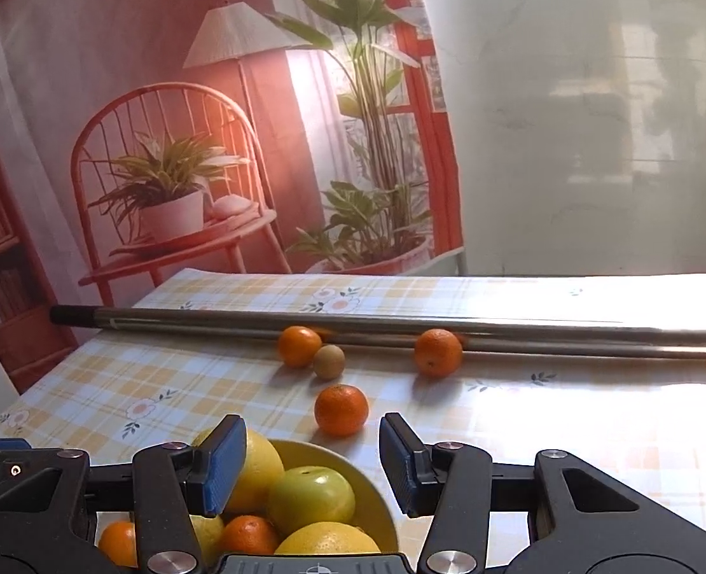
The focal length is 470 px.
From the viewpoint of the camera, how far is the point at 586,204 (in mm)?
1288

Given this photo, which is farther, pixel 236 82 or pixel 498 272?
pixel 498 272

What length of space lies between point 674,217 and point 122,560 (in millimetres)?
1522

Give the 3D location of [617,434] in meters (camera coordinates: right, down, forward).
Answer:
(0.177, 0.094, 0.268)

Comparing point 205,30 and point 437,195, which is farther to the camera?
point 437,195

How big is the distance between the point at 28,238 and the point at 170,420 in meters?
0.72

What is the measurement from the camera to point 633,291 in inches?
16.53

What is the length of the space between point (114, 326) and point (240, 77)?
616mm

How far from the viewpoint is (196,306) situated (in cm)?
58.0

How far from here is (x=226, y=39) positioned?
870 millimetres

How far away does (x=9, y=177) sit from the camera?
2.519 feet

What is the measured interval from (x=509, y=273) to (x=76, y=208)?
1.24 metres

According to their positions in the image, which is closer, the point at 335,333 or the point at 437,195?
the point at 335,333

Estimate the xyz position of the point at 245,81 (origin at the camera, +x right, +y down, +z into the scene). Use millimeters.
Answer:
(-218, -436, 921)

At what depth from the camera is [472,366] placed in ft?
1.20

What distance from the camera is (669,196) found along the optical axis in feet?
3.85

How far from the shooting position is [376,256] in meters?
1.18

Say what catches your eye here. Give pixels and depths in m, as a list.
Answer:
- loose tangerine [341, 410]: 0.315 m
- large yellow citrus [259, 469]: 0.253 m
